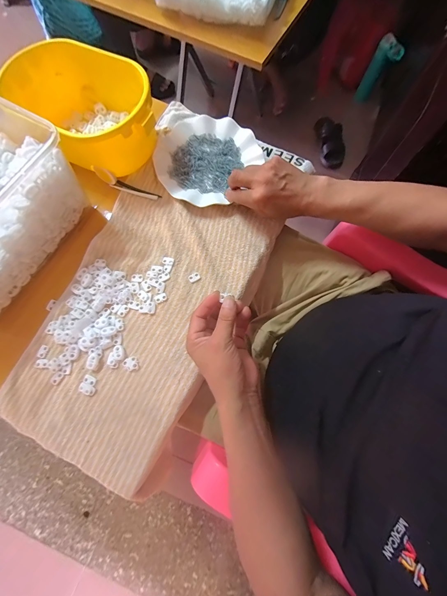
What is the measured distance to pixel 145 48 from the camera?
117.1 centimetres

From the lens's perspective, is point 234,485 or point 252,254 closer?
point 234,485

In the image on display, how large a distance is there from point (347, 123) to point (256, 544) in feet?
4.668

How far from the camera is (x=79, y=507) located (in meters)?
0.748

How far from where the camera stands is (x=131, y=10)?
0.581 metres

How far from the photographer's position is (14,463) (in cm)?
78.4

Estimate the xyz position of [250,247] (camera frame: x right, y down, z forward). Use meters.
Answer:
(0.045, -0.084, 0.411)

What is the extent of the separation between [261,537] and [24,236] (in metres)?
0.468

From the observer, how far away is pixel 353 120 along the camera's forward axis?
109.3 centimetres

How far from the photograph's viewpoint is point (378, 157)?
1132mm

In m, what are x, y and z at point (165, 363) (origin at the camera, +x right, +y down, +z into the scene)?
(-0.085, 0.097, 0.365)

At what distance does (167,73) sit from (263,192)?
1409 mm

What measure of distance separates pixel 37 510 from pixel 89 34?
5.727ft

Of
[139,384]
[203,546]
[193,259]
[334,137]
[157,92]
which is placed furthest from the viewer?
[157,92]

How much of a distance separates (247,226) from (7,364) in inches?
17.78

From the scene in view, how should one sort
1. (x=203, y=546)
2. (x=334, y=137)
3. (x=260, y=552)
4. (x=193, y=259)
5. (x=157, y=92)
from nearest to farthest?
(x=260, y=552)
(x=193, y=259)
(x=203, y=546)
(x=334, y=137)
(x=157, y=92)

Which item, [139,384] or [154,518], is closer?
[139,384]

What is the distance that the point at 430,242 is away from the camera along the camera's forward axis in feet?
1.156

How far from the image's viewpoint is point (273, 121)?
3.628 feet

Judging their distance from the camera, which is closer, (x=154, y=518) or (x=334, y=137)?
(x=154, y=518)

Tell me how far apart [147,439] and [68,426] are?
0.113 meters

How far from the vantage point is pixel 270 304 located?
0.507 metres

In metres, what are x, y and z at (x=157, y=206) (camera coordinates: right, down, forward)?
(-0.115, -0.160, 0.434)
